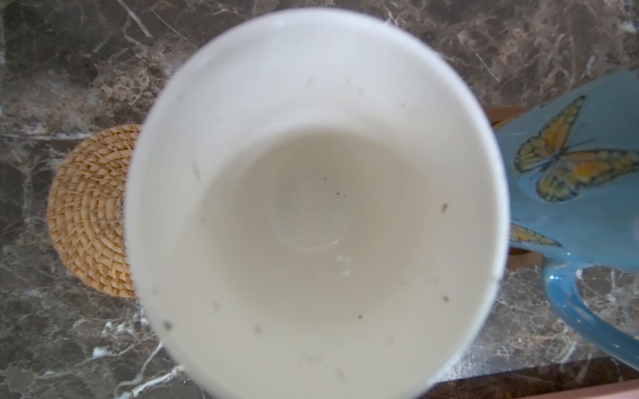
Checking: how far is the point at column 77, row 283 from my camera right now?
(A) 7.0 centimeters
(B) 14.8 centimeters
(B) 14.8 centimeters
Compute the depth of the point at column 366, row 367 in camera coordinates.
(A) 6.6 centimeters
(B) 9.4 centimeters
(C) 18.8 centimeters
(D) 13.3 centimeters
(A) 6.6 centimeters
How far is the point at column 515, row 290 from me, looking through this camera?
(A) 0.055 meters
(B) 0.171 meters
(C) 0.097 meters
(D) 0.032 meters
(B) 0.171 meters
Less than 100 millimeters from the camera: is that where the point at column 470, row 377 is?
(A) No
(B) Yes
(A) No
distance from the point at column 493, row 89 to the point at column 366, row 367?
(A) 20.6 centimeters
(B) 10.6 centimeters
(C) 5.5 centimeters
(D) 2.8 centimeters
(A) 20.6 centimeters
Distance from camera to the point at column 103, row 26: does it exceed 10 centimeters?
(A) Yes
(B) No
(A) Yes
